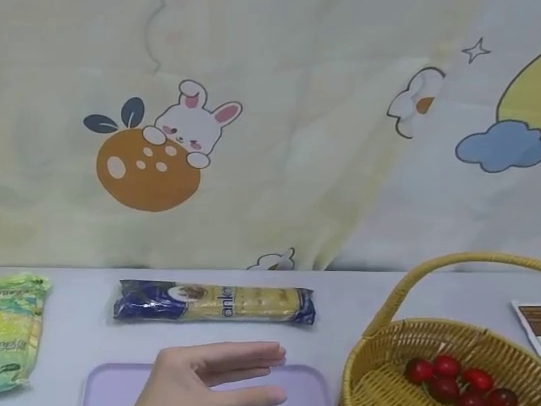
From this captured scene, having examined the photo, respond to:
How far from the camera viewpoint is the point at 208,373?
393mm

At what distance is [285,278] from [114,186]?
0.313 m

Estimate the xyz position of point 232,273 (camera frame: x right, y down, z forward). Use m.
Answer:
(-0.060, 0.123, 0.738)

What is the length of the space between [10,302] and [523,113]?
694mm

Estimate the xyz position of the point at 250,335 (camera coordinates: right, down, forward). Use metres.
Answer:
(-0.027, 0.203, 0.636)

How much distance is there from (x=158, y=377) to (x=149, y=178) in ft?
0.969

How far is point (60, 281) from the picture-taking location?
0.662 meters

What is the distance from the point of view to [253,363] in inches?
15.88

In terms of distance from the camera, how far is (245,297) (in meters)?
0.655

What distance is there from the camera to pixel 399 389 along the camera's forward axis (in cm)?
59.4

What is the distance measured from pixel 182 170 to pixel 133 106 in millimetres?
100

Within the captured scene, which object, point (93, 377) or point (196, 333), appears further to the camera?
point (196, 333)

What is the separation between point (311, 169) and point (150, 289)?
0.281 m

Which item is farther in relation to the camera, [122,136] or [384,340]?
[384,340]

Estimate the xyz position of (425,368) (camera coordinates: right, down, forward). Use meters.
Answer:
(0.191, 0.230, 0.606)

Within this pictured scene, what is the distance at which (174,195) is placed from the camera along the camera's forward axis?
599mm

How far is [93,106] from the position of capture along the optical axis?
1.686 feet

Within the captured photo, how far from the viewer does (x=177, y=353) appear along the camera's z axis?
365mm

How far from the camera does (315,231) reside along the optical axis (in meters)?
0.718

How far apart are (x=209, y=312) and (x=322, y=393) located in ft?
0.607
